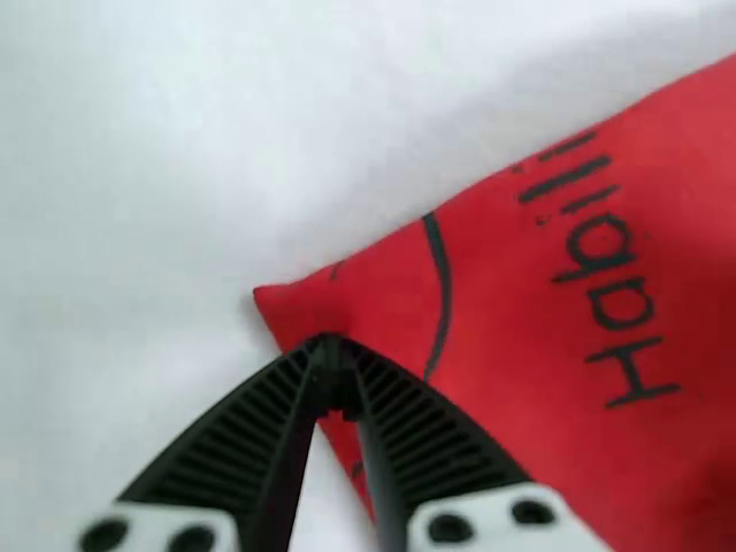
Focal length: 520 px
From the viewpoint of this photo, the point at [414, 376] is 4.4 inches away.
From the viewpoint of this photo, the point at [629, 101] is 5.0 inches away.
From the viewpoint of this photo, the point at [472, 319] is 5.2 inches away.
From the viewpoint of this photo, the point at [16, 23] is 4.9 inches away.
